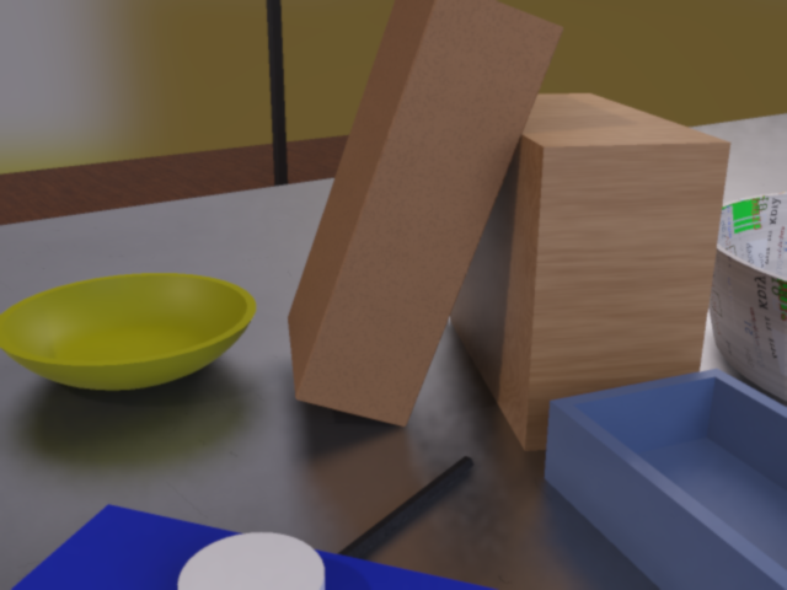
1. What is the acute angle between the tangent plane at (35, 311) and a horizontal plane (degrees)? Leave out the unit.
58
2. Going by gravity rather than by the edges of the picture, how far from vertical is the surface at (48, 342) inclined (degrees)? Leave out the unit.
53
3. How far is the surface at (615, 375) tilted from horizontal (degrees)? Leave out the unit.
90
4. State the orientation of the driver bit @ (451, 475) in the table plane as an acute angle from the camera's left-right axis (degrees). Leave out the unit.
53
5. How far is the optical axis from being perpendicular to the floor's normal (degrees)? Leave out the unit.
20
